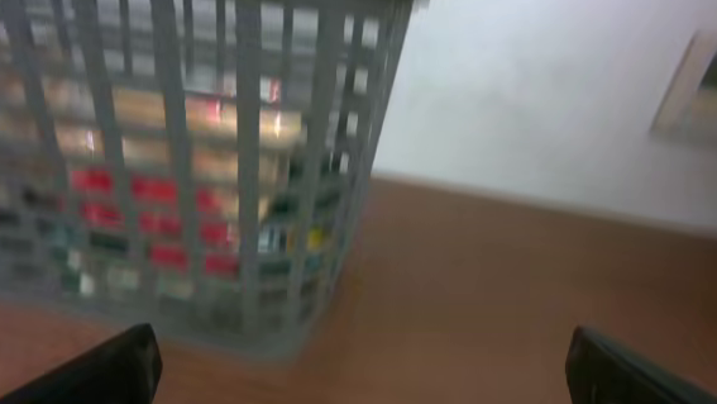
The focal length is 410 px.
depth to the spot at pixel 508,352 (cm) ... 34
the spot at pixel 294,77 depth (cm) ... 18
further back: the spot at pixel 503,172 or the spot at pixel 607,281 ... spot at pixel 503,172
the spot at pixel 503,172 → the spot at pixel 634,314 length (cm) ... 27
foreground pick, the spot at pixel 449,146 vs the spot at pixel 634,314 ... spot at pixel 634,314
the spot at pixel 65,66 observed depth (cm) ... 19
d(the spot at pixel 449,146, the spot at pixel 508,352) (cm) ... 34
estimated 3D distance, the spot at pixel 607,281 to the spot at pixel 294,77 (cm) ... 43
